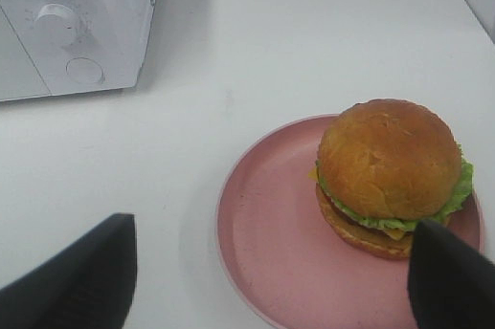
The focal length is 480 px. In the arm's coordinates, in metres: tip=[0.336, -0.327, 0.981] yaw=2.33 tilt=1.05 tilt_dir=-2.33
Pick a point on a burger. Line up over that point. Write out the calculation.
Burger: at (390, 175)
Where the gripper would land: below the image
Gap right in the image ≈ 0.065 m
Gap up in the image ≈ 0.121 m
Image right, in the arm's axes = (cos(yaw), sin(yaw)) = (cos(2.33), sin(2.33)) = (-0.688, 0.725)
Image up, in the arm's axes = (-sin(yaw), cos(yaw)) = (-0.725, -0.688)
Move = gap right * image right + gap up * image up = 0.065 * (-0.688, 0.725) + 0.121 * (-0.725, -0.688) = (-0.132, -0.036) m
New position = tip + move = (0.336, -0.327) + (-0.132, -0.036) = (0.204, -0.363) m
Length of the move = sqrt((-0.132)^2 + (-0.036)^2) = 0.137 m
Lined up before the move (within 0.02 m)? 0.137 >= 0.02, so no
